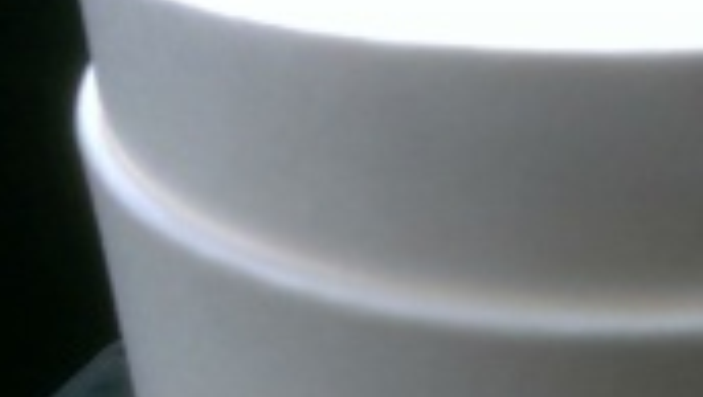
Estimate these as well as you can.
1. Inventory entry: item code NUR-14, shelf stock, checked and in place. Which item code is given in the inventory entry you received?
The item code in the entry is NUR-14.
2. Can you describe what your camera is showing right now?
A large, pale grey-white rounded object, possibly a cup or other container, fills most of the view, with a bright raised band curving around it. The area above it is very bright, while the background on the left is almost black. The picture is blurry and close up.
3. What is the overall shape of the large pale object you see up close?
Round, with gently tapering sides
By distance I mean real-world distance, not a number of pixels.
4. Tell me the distance between point <218, 247> and point <582, 145>.
about 2 centimetres
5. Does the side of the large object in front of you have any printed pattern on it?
No, the part of its side in view looks plain, with no printed pattern.
